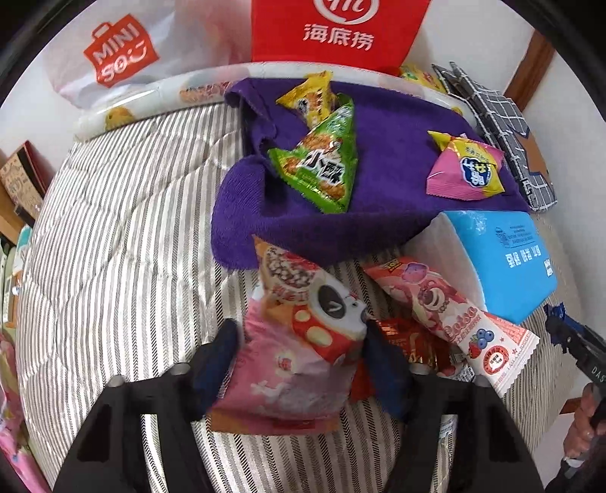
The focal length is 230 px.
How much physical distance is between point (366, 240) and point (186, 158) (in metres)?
0.175

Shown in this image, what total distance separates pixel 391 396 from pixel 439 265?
9.5 centimetres

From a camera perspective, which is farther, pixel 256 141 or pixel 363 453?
pixel 256 141

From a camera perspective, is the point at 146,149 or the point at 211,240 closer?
the point at 211,240

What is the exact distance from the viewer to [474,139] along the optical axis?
0.233 metres

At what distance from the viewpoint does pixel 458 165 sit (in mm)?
174

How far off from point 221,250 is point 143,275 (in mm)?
64

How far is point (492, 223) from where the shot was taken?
11.7 cm

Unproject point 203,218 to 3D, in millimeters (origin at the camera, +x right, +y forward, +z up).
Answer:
(-71, 161, 34)

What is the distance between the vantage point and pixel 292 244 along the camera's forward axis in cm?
12.9

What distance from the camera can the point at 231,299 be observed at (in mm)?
141

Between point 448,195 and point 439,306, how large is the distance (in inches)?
5.57

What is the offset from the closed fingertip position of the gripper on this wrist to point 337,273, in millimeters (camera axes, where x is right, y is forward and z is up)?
(26, 23, 28)

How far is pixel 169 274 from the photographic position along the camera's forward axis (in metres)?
0.141

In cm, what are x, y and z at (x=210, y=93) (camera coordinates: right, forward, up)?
(-10.2, 20.1, 19.6)

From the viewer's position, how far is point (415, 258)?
15.3cm

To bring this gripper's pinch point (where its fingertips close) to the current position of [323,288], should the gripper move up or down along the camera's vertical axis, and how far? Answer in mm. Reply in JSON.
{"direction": "up", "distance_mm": 24}

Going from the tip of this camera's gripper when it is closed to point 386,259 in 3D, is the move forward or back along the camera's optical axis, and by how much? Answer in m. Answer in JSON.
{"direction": "forward", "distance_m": 0.033}

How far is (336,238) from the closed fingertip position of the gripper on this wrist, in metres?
0.054

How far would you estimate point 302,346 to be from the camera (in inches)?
3.50

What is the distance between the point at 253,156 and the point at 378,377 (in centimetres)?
13.9

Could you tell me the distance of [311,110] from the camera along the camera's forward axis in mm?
181

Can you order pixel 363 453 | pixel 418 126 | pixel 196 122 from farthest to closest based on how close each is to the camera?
pixel 418 126 > pixel 196 122 > pixel 363 453

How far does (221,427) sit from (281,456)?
6.7 cm

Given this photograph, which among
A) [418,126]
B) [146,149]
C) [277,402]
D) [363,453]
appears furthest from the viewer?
[418,126]

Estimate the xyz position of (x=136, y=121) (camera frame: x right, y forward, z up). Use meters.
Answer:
(-0.210, 0.203, 0.183)
